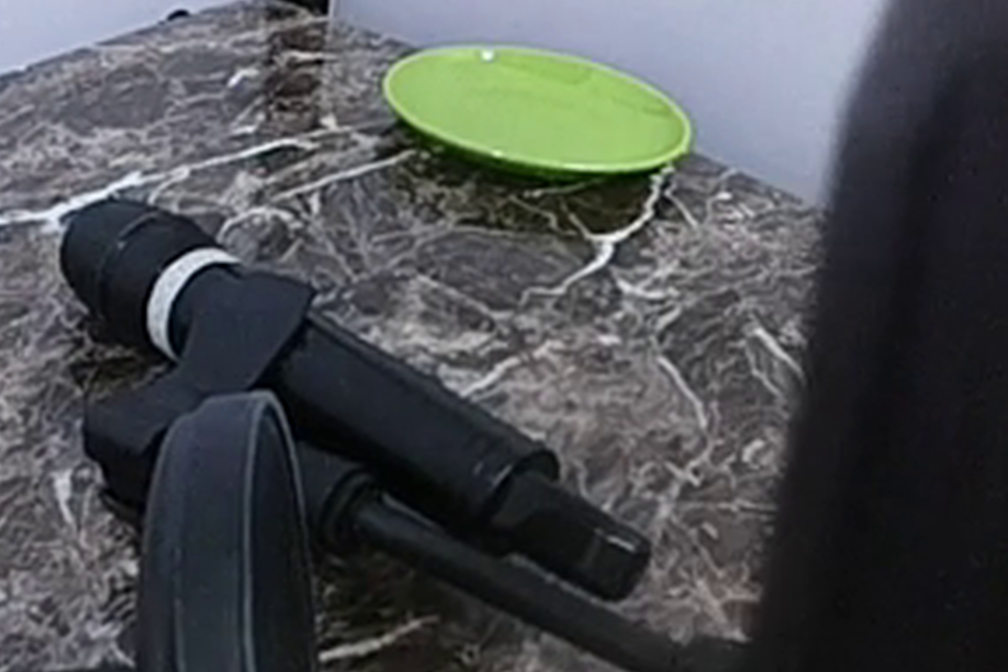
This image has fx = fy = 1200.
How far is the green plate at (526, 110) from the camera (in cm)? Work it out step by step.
Real span ≈ 15.1 cm
Opposite edges: (385, 84), (692, 140)
Apparent span = sqrt((692 - 385)^2 + (140 - 84)^2) = 312 px
Depth = focal length * real span / apparent span = 1200 * 15.1 / 312 = 58.1 cm
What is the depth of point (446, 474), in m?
0.30
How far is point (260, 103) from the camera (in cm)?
55.0
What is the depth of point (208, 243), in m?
0.36
